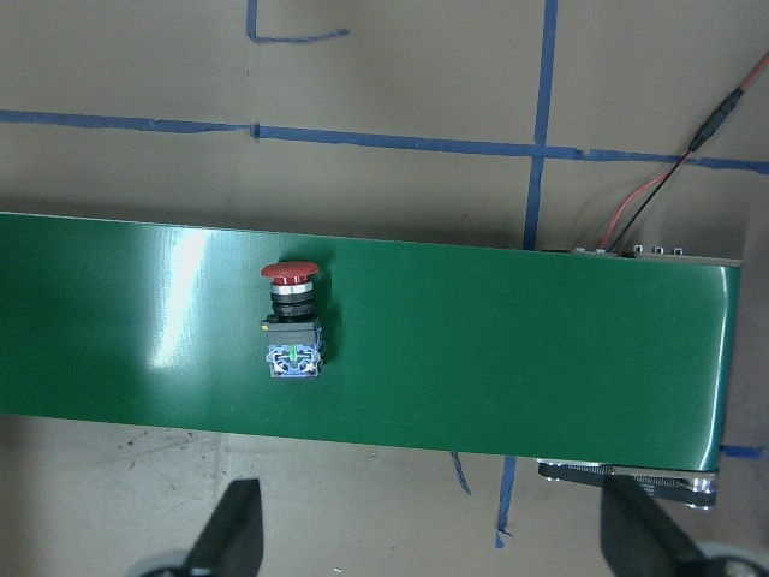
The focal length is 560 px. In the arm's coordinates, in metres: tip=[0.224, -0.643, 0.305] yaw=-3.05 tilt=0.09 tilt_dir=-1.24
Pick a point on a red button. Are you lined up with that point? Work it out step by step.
Red button: pixel (284, 273)
Where the gripper would land: (412, 361)
Gap right in the picture ~ -0.085 m
Gap up in the picture ~ 0.065 m
Picture right, in the arm's axes = (cos(yaw), sin(yaw)) = (cos(-3.05), sin(-3.05)) = (-0.996, -0.091)
Picture up, in the arm's axes = (-sin(yaw), cos(yaw)) = (0.091, -0.996)
Move = gap right * picture right + gap up * picture up = -0.085 * (-0.996, -0.091) + 0.065 * (0.091, -0.996) = (0.091, -0.057) m
Target = tip + move = (0.224, -0.643) + (0.091, -0.057) = (0.315, -0.700) m
Distance to move = sqrt(0.091**2 + (-0.057)**2) = 0.107 m
Lined up (within 0.02 m)? 0.107 >= 0.02, so no
